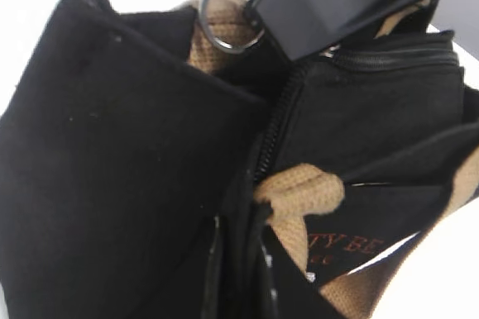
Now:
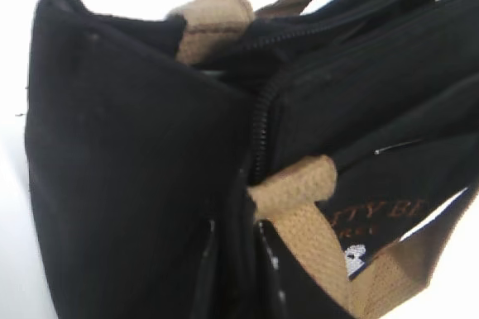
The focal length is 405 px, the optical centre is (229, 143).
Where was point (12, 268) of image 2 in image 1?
out of view
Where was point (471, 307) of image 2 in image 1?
out of view
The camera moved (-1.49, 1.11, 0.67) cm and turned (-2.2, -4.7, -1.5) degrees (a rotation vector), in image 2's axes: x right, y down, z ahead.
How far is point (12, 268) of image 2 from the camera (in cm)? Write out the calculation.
Match in image 1: out of view, so can't triangulate
Estimated depth: about 23.4 cm
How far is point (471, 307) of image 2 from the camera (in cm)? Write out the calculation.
Match in image 1: out of view, so can't triangulate
Estimated depth: about 27.6 cm
